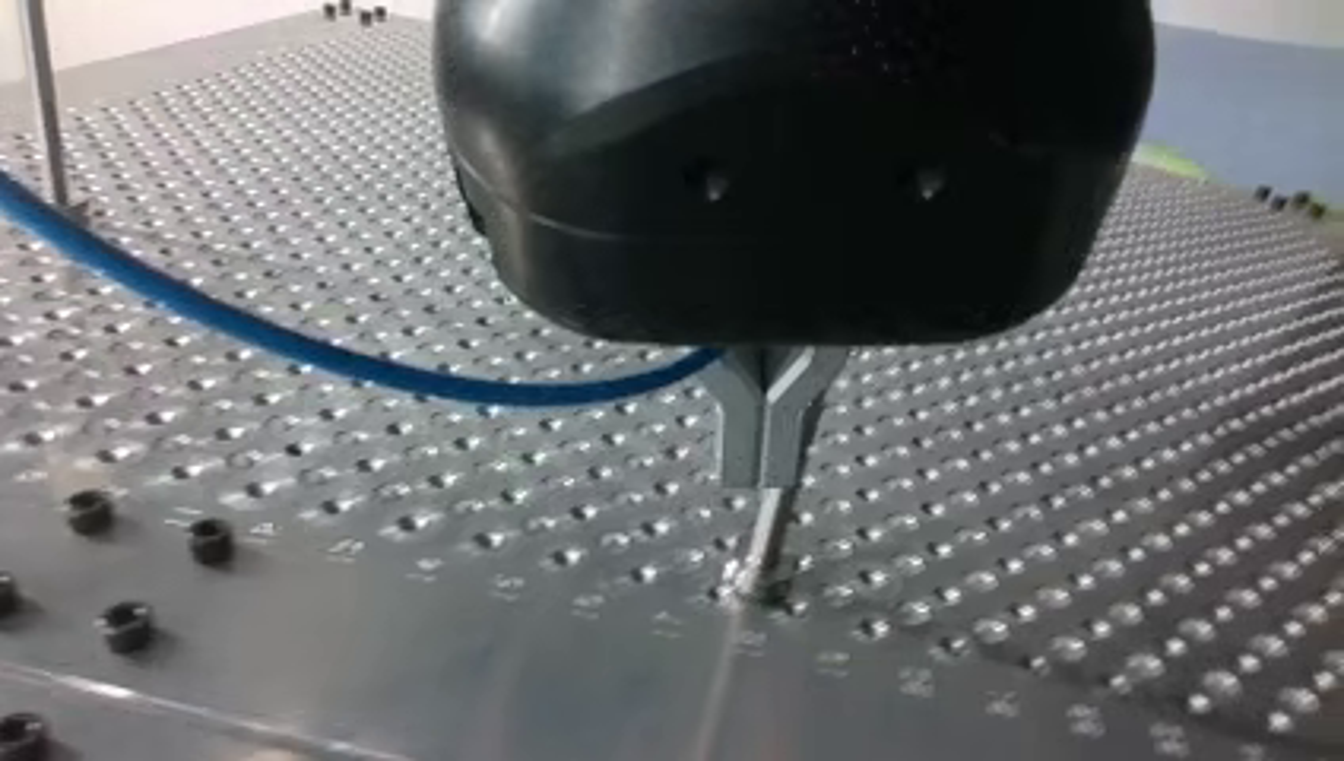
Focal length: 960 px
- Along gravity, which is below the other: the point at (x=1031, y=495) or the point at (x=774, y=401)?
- The point at (x=1031, y=495).
